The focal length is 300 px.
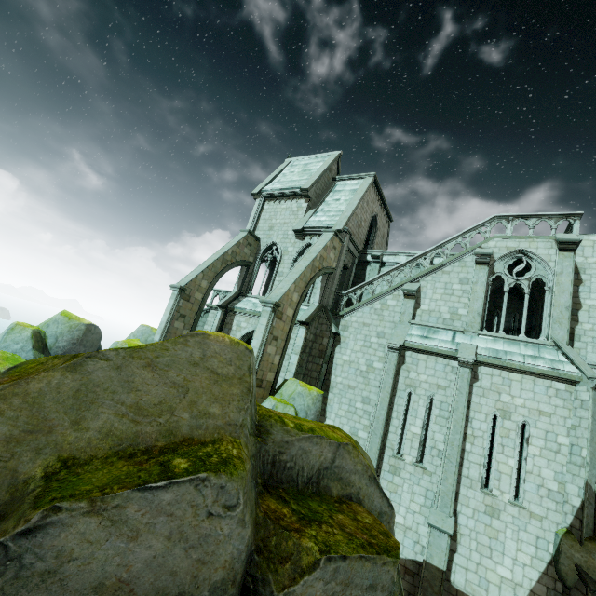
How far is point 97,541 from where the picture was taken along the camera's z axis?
330 cm

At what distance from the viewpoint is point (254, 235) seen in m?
22.3

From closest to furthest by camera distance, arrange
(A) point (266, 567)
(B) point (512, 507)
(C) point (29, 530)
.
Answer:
1. (C) point (29, 530)
2. (A) point (266, 567)
3. (B) point (512, 507)

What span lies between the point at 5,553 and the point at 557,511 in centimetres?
1525

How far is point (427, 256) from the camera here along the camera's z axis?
1695 centimetres

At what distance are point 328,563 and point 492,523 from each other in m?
10.7

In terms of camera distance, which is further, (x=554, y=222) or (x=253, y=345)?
(x=554, y=222)

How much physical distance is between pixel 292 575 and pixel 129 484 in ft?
8.71

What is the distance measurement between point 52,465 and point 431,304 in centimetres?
1607

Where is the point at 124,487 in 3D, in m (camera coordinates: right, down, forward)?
(-2.13, 2.33, 3.66)

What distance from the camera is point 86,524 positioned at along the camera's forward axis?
3305 millimetres

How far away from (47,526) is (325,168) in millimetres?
24057

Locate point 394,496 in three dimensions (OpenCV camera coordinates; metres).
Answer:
(4.20, 8.67, 12.99)

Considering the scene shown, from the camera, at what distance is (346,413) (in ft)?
53.2

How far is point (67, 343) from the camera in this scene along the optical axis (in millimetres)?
13359

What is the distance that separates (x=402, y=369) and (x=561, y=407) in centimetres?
596

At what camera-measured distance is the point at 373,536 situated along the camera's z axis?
5.40 m

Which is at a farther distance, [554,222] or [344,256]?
[344,256]

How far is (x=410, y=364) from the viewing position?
1459 cm

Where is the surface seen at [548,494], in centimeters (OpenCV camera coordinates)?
(915, 715, 1087)

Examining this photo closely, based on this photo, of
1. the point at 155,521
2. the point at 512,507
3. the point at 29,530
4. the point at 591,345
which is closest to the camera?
the point at 29,530

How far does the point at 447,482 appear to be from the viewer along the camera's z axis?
11.9 m

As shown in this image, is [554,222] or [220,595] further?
[554,222]
